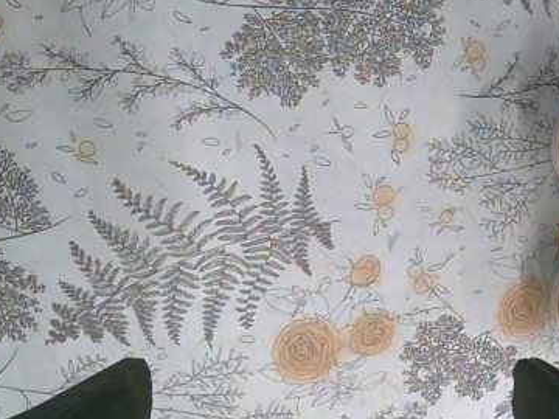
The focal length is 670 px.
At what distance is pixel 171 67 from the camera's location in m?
0.34

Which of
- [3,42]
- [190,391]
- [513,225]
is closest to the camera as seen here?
[3,42]

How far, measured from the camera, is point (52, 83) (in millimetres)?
324

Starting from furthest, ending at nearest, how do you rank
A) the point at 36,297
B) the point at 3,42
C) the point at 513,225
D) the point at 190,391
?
the point at 513,225, the point at 190,391, the point at 36,297, the point at 3,42

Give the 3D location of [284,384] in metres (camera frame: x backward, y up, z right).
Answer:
(-0.381, -0.101, 0.003)

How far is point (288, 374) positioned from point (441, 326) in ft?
0.33

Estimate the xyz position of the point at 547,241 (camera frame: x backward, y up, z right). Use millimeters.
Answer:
(-408, -20, 170)

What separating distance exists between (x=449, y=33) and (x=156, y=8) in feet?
0.51

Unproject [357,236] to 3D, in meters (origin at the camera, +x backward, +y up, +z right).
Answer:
(-0.376, -0.016, 0.045)

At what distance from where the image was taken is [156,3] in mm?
329

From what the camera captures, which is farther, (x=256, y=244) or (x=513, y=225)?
(x=513, y=225)

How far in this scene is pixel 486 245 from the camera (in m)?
0.40

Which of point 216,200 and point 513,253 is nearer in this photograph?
point 216,200

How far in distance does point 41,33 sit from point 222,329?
0.554 feet

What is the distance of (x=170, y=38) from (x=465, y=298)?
0.737 feet

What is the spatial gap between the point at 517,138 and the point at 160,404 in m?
0.26

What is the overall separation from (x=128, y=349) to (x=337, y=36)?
197mm

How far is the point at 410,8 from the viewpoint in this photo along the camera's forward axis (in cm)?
36.0

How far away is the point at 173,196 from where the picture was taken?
13.65 inches

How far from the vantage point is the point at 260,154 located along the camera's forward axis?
354 mm

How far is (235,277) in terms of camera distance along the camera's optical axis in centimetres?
36.2

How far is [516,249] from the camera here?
0.40m

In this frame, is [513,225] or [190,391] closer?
[190,391]
